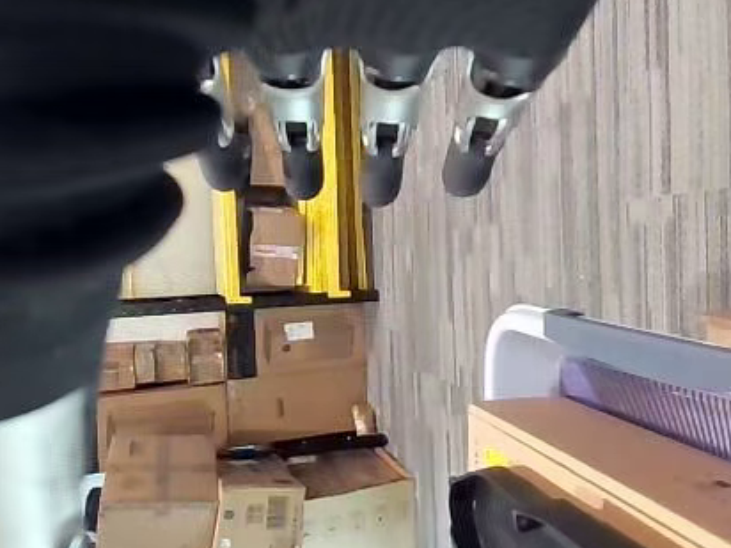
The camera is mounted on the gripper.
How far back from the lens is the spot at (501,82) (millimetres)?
130 mm
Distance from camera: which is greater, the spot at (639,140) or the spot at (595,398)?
the spot at (639,140)
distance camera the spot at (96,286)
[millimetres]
67 mm
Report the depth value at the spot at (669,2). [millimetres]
1037 mm
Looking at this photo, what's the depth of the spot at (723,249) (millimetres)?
989 mm
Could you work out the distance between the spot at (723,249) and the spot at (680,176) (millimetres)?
146 mm
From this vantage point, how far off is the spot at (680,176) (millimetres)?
1045 mm
